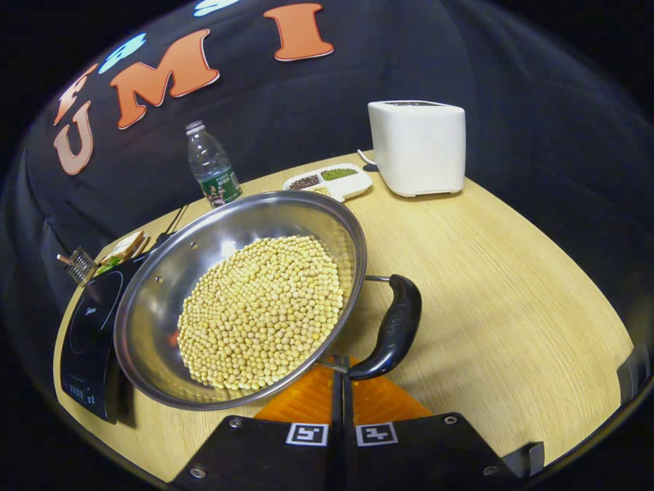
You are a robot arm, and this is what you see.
the depth at the wooden table @ (515, 297) in centimetres?
=> 16.9 centimetres.
I want to know how far the white toaster @ (417, 146) is from the camera. Report lengths in centimetres.
=> 28.7 centimetres.
need distance the white toaster @ (417, 146) to the wooden table @ (515, 297)
Report lengths in centimetres.
=> 25.0 centimetres.
